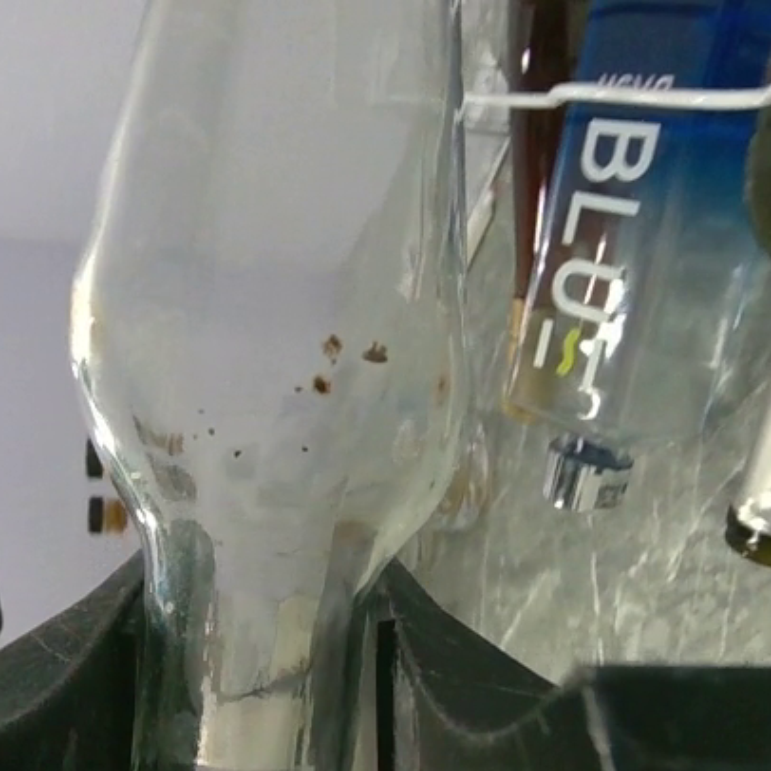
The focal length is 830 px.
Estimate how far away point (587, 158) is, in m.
0.295
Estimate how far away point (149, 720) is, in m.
0.105
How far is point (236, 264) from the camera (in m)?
0.105
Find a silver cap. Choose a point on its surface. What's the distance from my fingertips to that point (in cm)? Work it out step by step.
Where the fingertips would meet: at (275, 556), depth ≈ 14.9 cm
Silver cap: at (585, 466), depth ≈ 32.8 cm
Forward = object depth - fingertip depth = 32.8 - 14.9 = 17.9 cm
Right of the fingertips ≈ 11.7 cm
Down from the fingertips ≈ -1.3 cm
Straight-line distance = √(forward² + right² + down²) = √(17.9² + 11.7² + (-1.3)²) = 21.4 cm
